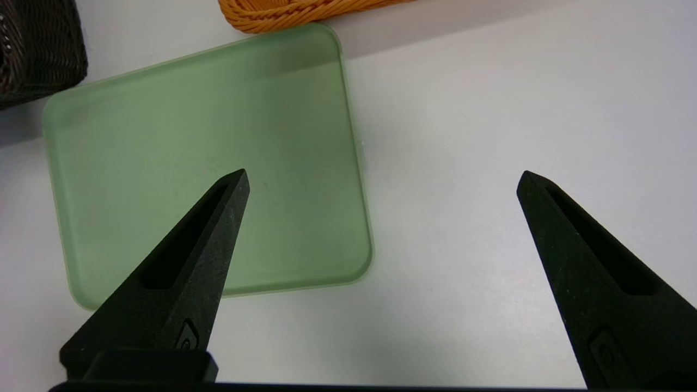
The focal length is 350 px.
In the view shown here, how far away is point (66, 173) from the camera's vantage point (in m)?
0.438

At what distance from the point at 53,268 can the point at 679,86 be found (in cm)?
70.6

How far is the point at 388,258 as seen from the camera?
1.181 feet

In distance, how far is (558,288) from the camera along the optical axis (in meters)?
0.092

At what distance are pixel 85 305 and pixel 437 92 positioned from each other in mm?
483

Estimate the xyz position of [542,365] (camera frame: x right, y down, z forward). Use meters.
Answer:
(0.181, 0.158, 0.331)

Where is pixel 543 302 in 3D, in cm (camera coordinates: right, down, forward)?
(18.0, 9.9, 33.0)

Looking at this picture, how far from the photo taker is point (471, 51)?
1.115 ft

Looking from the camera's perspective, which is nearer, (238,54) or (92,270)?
(238,54)

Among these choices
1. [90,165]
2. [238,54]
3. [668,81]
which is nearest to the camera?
[668,81]

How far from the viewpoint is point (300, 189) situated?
37.6cm

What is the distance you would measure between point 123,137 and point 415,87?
1.132ft

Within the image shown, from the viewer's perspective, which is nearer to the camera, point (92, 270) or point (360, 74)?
point (360, 74)

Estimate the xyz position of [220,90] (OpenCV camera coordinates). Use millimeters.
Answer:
(-146, -121, 392)

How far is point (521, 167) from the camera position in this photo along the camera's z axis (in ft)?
1.090

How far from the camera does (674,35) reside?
12.01 inches

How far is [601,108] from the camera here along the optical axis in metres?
0.317

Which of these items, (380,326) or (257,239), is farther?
(257,239)

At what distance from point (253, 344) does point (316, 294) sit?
9.6 cm

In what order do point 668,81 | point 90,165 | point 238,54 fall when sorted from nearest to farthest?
point 668,81 < point 238,54 < point 90,165

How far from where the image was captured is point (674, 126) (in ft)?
1.004

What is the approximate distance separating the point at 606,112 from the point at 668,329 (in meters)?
0.323

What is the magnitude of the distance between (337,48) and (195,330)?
340mm
